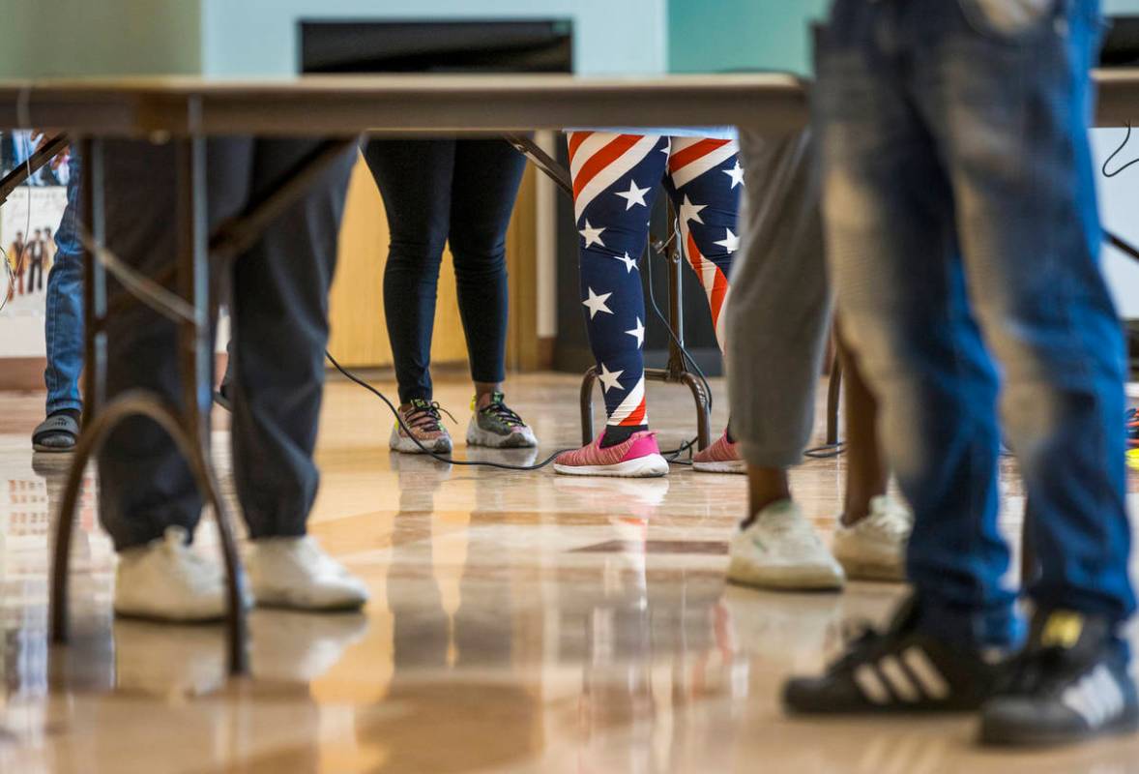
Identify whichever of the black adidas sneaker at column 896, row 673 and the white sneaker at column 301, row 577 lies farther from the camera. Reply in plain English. Of the black adidas sneaker at column 896, row 673 and the white sneaker at column 301, row 577, the more distant from the viewpoint is the white sneaker.
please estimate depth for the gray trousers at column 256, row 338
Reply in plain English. The range from the camera to the gray trousers at column 256, row 338 is 3.34 m.
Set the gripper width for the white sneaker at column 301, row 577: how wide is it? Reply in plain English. The width across the white sneaker at column 301, row 577 works out to 0.11 m.
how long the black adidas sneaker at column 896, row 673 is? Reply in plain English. At its longest, the black adidas sneaker at column 896, row 673 measures roughly 0.27 m.
